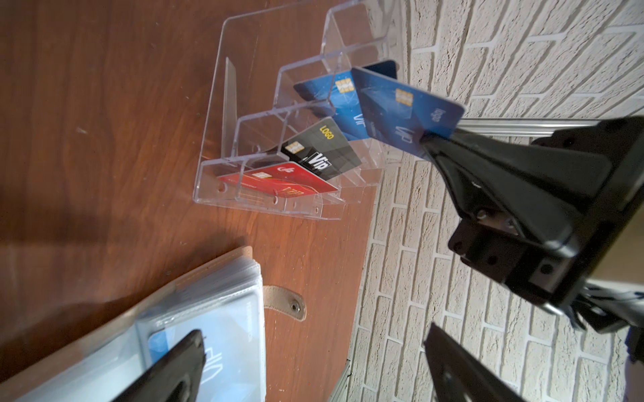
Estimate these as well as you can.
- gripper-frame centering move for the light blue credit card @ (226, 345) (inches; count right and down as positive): -2.0, 1.4
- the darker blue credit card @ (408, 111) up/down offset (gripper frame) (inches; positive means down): -3.0
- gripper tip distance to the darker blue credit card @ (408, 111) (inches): 4.8
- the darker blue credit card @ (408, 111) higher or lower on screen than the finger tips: higher
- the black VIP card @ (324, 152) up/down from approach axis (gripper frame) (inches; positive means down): -2.0
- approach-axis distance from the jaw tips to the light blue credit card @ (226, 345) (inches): 0.8
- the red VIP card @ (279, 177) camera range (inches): 5.9
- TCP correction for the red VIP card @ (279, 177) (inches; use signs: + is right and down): -1.0, -1.4
